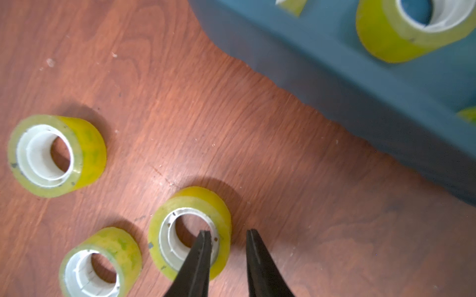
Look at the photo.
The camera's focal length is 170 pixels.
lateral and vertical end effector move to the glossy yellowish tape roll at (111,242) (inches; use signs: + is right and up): (-3.0, -0.3)
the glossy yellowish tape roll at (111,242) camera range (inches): 4.1
